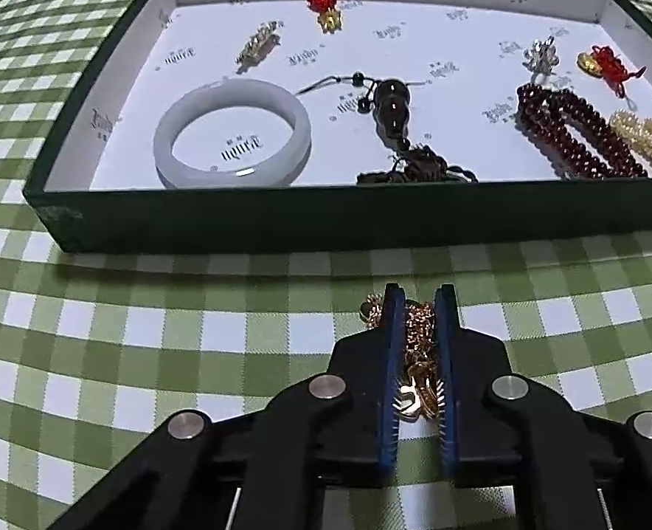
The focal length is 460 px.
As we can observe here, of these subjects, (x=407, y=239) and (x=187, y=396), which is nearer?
(x=187, y=396)

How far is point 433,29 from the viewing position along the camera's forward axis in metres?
0.247

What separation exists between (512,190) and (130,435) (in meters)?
0.143

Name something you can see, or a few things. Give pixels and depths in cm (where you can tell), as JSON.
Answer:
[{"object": "cord", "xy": [395, 114]}, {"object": "gold chain necklace", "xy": [419, 361]}, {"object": "white jade bangle", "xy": [233, 143]}, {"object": "green tray", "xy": [347, 217], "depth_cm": 14.3}]

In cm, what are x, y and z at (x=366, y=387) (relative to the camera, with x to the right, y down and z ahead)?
(0.7, 2.4, 8.5)

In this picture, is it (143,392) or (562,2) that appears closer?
(143,392)

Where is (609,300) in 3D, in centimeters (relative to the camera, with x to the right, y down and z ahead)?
(10.5, 1.7, 14.7)

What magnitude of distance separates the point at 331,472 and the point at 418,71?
20.9cm

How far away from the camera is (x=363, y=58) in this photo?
0.227 meters

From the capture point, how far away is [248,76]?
0.218 metres

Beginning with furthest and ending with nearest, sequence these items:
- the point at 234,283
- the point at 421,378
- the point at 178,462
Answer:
the point at 234,283
the point at 421,378
the point at 178,462

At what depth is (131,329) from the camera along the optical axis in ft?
0.477

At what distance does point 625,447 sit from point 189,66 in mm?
247

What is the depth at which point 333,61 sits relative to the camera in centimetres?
22.5

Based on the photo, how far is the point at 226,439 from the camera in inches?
3.05

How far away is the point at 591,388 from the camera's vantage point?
129 mm

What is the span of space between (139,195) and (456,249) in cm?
11.0

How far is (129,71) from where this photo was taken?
209 mm
